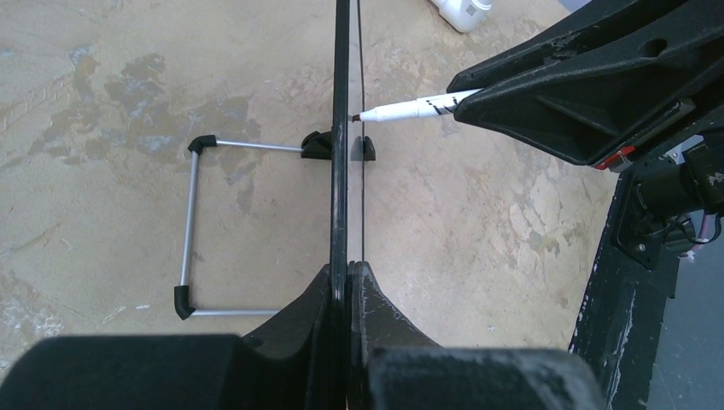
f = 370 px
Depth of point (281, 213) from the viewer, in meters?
0.337 meters
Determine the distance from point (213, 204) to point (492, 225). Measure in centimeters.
29.2 centimeters
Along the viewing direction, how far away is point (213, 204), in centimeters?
31.9 centimeters
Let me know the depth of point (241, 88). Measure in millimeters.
358 millimeters
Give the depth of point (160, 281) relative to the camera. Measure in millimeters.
289 millimeters
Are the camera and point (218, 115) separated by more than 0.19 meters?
yes
